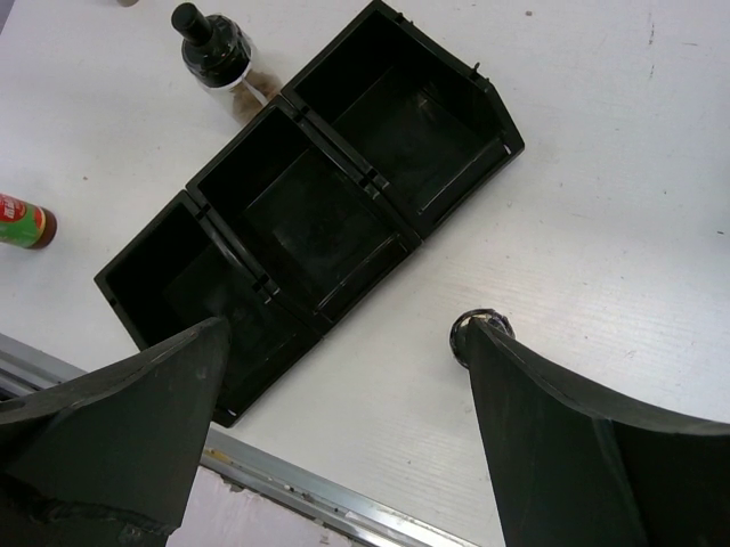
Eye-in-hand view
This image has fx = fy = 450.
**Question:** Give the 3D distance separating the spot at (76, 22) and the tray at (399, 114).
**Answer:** 19.0 in

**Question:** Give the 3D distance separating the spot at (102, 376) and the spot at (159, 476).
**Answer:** 1.1 in

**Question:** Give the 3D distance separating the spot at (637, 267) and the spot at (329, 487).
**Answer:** 12.8 in

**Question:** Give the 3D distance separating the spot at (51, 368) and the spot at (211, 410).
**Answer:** 18.9 in

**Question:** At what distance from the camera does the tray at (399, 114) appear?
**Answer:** 17.6 in

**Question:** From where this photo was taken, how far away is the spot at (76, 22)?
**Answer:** 23.4 in

